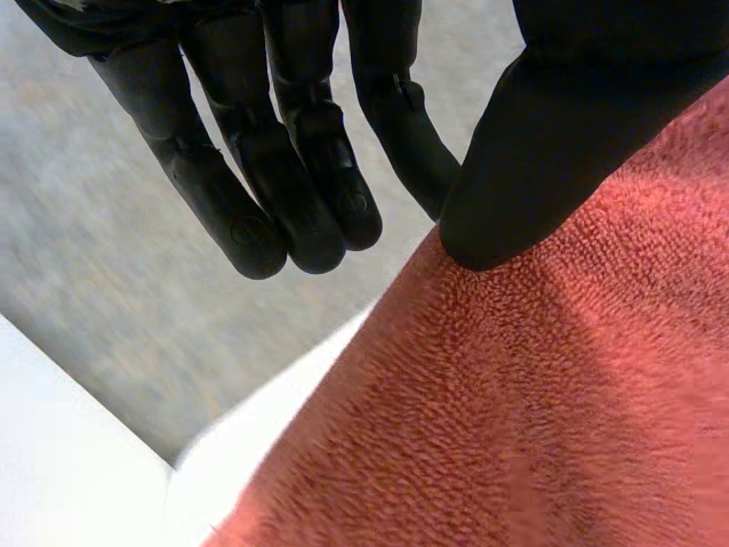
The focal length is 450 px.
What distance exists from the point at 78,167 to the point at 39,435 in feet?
0.90

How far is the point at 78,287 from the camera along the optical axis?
1.671ft

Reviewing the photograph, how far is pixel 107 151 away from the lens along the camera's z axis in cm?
48.5

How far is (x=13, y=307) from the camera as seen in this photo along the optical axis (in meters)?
0.50

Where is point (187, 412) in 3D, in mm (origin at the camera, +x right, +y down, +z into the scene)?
(-233, 184, 588)

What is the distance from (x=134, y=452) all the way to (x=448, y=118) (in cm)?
56.1

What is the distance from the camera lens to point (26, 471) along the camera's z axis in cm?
37.6

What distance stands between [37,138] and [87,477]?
35.1 centimetres

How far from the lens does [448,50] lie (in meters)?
0.55

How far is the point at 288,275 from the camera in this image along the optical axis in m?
0.58

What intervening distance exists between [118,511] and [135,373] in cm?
16.6

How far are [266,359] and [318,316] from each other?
0.292 feet

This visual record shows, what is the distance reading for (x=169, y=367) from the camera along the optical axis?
1.853ft

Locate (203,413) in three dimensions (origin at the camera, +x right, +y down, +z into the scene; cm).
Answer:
(-21.4, 18.8, 59.6)

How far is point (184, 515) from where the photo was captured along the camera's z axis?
47.0 cm

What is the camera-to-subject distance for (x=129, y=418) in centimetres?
56.4

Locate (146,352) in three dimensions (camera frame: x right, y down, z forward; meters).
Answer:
(-0.269, 0.098, 0.551)

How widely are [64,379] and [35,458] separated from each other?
0.433ft

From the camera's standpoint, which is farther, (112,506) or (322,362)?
(322,362)

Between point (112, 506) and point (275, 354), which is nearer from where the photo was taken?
point (112, 506)

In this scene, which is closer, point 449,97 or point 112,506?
point 112,506
